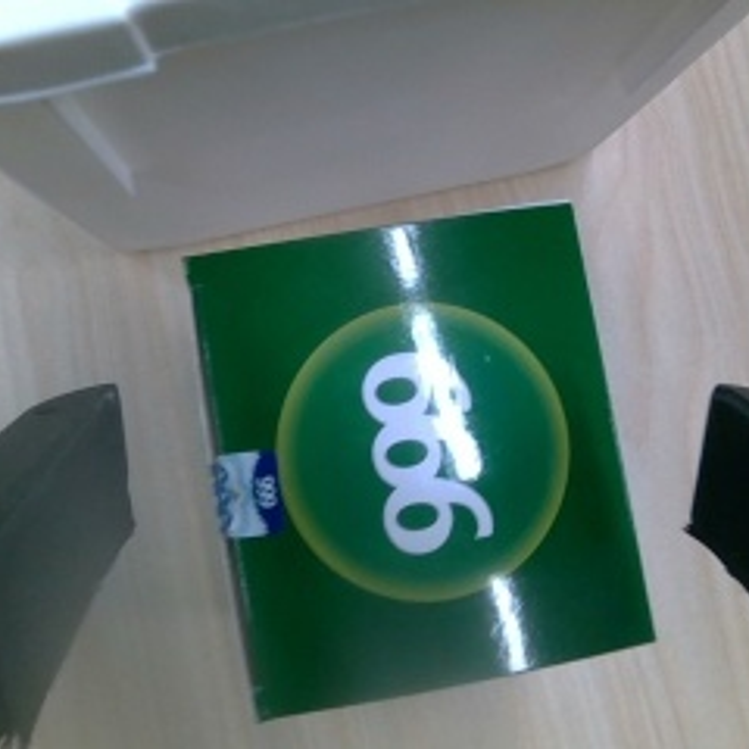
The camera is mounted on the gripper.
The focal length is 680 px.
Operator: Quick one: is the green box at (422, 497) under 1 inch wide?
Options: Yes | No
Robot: No
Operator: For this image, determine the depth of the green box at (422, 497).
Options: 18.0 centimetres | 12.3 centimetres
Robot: 12.3 centimetres
